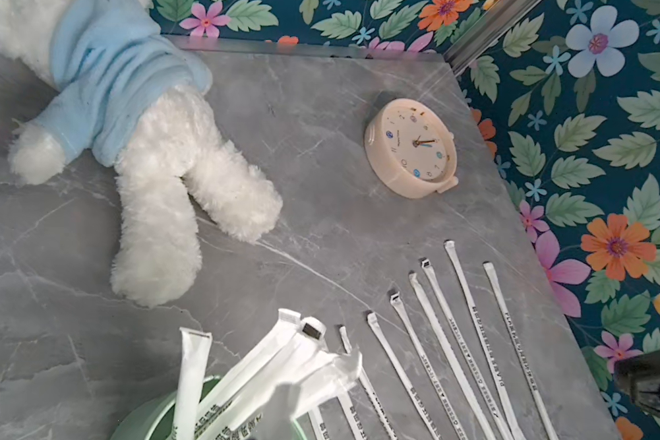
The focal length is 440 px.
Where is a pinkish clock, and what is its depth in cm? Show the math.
Pixel: (412, 145)
Edge pixels: (397, 98), (423, 197)
Size in pixels = sqrt((423 - 397)^2 + (197 - 98)^2) = 102 px
Physical size: about 13.2 cm
Depth = focal length * physical size / size in pixels = 440 * 13.2 / 102 = 56.9 cm
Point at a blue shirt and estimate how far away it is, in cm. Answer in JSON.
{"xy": [132, 105], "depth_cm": 35.3}
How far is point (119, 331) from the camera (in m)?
0.38
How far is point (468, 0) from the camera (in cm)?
66.0
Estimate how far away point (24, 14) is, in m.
0.36
